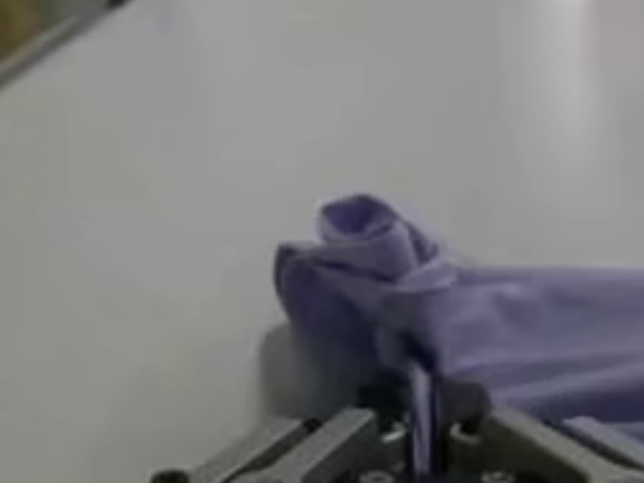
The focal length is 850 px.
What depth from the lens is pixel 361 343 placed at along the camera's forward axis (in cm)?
26.4

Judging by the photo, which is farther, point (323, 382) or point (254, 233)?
point (254, 233)

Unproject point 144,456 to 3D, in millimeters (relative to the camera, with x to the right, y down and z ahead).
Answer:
(-47, 56, 229)

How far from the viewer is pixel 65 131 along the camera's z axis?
418 mm

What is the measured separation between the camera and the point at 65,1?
776 millimetres

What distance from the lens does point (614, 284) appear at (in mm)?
264

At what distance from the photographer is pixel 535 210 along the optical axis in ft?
1.01

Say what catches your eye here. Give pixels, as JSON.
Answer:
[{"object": "fabric", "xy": [382, 284]}]

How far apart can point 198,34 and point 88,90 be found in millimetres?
94

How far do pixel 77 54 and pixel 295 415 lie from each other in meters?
0.34

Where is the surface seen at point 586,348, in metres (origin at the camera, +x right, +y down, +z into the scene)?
(0.081, 0.033, 0.256)

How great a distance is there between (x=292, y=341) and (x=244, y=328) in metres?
0.02

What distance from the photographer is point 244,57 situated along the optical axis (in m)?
0.48

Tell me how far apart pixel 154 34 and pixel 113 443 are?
0.36 metres

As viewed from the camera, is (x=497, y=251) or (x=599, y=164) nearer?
(x=497, y=251)

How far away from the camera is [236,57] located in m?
0.48

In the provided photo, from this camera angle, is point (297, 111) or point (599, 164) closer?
point (599, 164)

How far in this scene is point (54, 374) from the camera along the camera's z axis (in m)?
0.26
